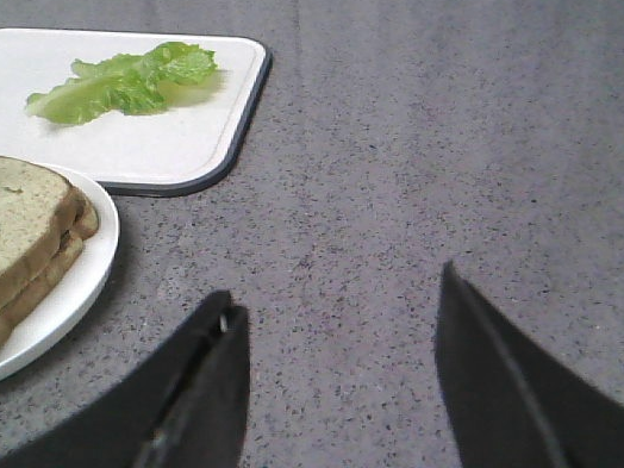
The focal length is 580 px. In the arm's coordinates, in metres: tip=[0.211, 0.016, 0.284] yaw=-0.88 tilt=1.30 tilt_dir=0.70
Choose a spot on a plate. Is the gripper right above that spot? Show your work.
Plate: pixel (70, 300)
Going straight down, the gripper lands: below the picture
Offset right in the picture ≈ -0.155 m
Offset up in the picture ≈ 0.150 m
Picture right, in the arm's axes = (cos(yaw), sin(yaw)) = (cos(-0.88), sin(-0.88)) = (0.637, -0.771)
Picture up, in the arm's axes = (-sin(yaw), cos(yaw)) = (0.771, 0.637)
Move = offset right * picture right + offset up * picture up = -0.155 * (0.637, -0.771) + 0.150 * (0.771, 0.637) = (0.017, 0.215) m
Goal = tip + move = (0.211, 0.016) + (0.017, 0.215) = (0.228, 0.231) m
Length of the move = sqrt(0.017^2 + 0.215^2) = 0.216 m
Lined up (within 0.02 m)? 0.216 >= 0.02, so no
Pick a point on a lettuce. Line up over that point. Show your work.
Lettuce: pixel (129, 83)
Going straight down, the gripper lands: below the picture
Offset right in the picture ≈ -0.177 m
Offset up in the picture ≈ 0.368 m
Picture right, in the arm's axes = (cos(yaw), sin(yaw)) = (cos(-0.88), sin(-0.88)) = (0.637, -0.771)
Picture up, in the arm's axes = (-sin(yaw), cos(yaw)) = (0.771, 0.637)
Move = offset right * picture right + offset up * picture up = -0.177 * (0.637, -0.771) + 0.368 * (0.771, 0.637) = (0.171, 0.371) m
Goal = tip + move = (0.211, 0.016) + (0.171, 0.371) = (0.382, 0.387) m
Length of the move = sqrt(0.171^2 + 0.371^2) = 0.409 m
Lined up to begin with (within 0.02 m)? 0.409 >= 0.02, so no
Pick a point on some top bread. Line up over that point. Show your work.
Top bread: pixel (23, 223)
Going straight down, the gripper lands: below the picture
Offset right in the picture ≈ -0.183 m
Offset up in the picture ≈ 0.179 m
Picture right, in the arm's axes = (cos(yaw), sin(yaw)) = (cos(-0.88), sin(-0.88)) = (0.637, -0.771)
Picture up, in the arm's axes = (-sin(yaw), cos(yaw)) = (0.771, 0.637)
Move = offset right * picture right + offset up * picture up = -0.183 * (0.637, -0.771) + 0.179 * (0.771, 0.637) = (0.021, 0.255) m
Goal = tip + move = (0.211, 0.016) + (0.021, 0.255) = (0.232, 0.271) m
Length of the move = sqrt(0.021^2 + 0.255^2) = 0.256 m
Lined up to begin with (within 0.02 m)? 0.256 >= 0.02, so no
